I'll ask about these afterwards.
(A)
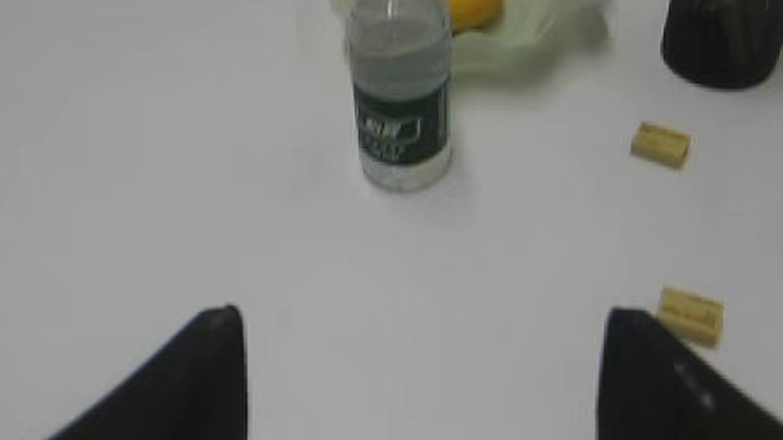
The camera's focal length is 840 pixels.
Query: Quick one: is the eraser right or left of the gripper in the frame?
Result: right
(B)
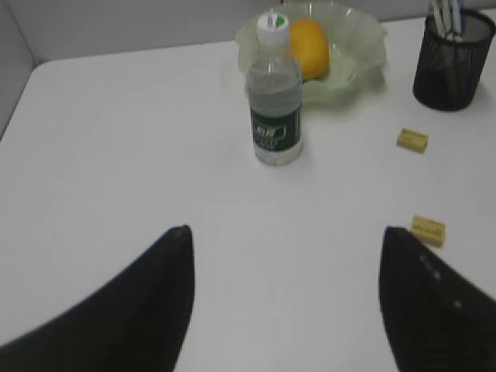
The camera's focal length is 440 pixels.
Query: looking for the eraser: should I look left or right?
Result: right
